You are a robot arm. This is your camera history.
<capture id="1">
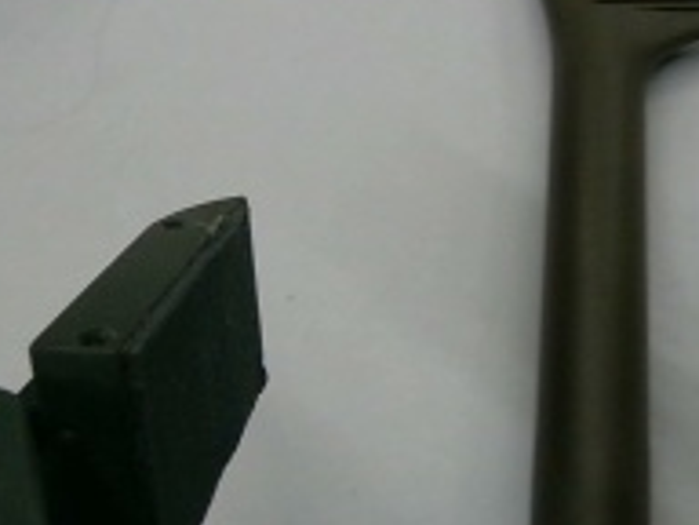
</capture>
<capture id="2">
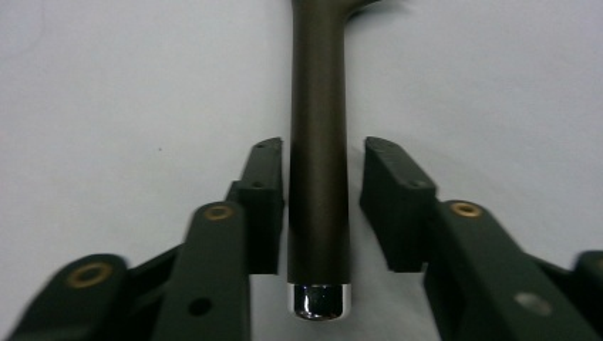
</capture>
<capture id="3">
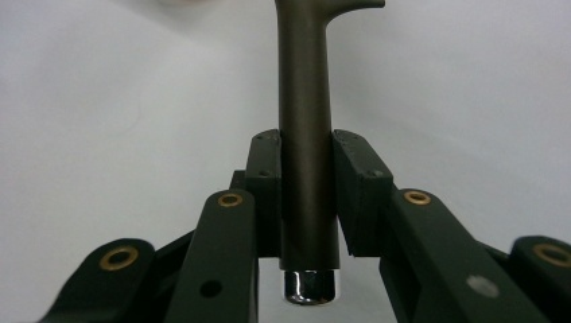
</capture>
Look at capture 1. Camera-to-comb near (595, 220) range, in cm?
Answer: Approx. 14.1 cm
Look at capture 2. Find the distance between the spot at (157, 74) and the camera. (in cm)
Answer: Approx. 12.4 cm
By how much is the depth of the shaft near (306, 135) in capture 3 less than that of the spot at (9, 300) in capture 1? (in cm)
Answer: 9.3 cm
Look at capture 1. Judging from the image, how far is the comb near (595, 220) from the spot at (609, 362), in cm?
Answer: Approx. 2.8 cm
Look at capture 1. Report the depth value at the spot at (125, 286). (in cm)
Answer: Approx. 8.4 cm
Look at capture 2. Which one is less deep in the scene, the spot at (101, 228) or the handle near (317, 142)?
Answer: The handle near (317, 142)
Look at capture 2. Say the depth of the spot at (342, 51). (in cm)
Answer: Approx. 10.2 cm
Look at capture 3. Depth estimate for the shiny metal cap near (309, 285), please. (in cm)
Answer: Approx. 8.6 cm
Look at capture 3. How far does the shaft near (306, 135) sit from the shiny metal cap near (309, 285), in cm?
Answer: Approx. 4.6 cm
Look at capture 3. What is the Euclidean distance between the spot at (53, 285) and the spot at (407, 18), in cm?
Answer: Approx. 27.0 cm
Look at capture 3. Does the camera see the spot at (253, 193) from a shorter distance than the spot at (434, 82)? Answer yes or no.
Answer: Yes
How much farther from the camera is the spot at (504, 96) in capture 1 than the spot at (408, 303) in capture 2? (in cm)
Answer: 7.3 cm
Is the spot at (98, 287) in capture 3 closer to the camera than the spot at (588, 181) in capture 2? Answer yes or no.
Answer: Yes
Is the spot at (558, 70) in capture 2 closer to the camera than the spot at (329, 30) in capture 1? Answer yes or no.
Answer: Yes
